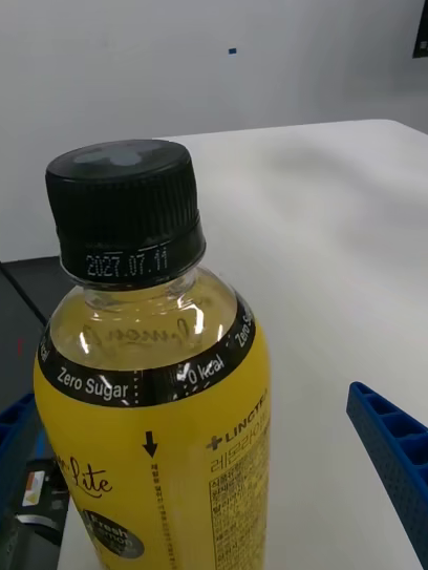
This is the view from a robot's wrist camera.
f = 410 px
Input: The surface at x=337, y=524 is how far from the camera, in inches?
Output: The depth is 8.6 in.
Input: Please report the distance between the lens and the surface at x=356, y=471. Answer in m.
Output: 0.243 m.
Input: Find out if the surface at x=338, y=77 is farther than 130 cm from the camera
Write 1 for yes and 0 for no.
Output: 1
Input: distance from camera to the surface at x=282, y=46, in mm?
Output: It's 1621 mm away.
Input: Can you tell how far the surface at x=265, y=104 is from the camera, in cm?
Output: The surface at x=265, y=104 sits about 172.9 cm away.
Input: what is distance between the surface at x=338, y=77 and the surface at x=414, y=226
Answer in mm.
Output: I get 1477 mm.
